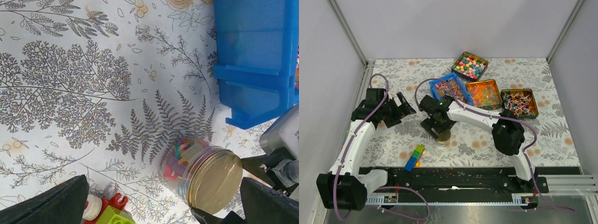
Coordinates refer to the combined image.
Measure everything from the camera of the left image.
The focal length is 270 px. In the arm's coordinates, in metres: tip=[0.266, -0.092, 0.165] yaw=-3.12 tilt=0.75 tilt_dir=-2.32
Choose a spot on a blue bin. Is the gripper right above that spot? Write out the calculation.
Blue bin: pixel (253, 59)
Spot straight below the gripper: (81, 121)
Error right in the image ≈ 0.171 m
Error up in the image ≈ 0.059 m
Image right, in the arm's axes = (cos(yaw), sin(yaw)) = (cos(-3.12), sin(-3.12)) = (-1.000, -0.022)
Image up, in the arm's axes = (-sin(yaw), cos(yaw)) = (0.022, -1.000)
Move = error right × image right + error up × image up = 0.171 × (-1.000, -0.022) + 0.059 × (0.022, -1.000) = (-0.170, -0.063) m
Target = tip + move = (0.266, -0.092) + (-0.170, -0.063) = (0.096, -0.155) m
Length of the move = √((-0.170)² + (-0.063)²) = 0.181 m
Lined up (within 0.02 m)? 0.181 ≥ 0.02, so no
